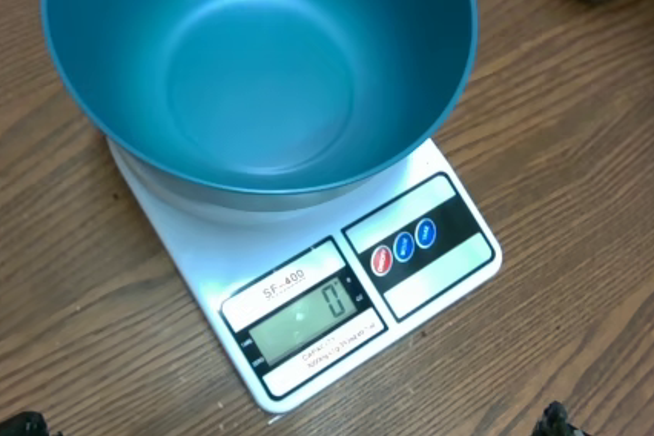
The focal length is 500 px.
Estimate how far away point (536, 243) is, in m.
0.287
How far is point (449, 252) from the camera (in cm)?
26.2
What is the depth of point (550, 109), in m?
0.311
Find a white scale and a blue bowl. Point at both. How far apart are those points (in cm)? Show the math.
White scale: at (318, 280), depth ≈ 24.8 cm
Blue bowl: at (270, 89), depth ≈ 24.9 cm
Difference in the image plane ≈ 9.8 cm
Depth difference = 24.9 - 24.8 = 0.1 cm
Distance = sqrt(difference in the image plane^2 + depth difference^2) = sqrt(9.8^2 + 0.1^2) = 9.8 cm
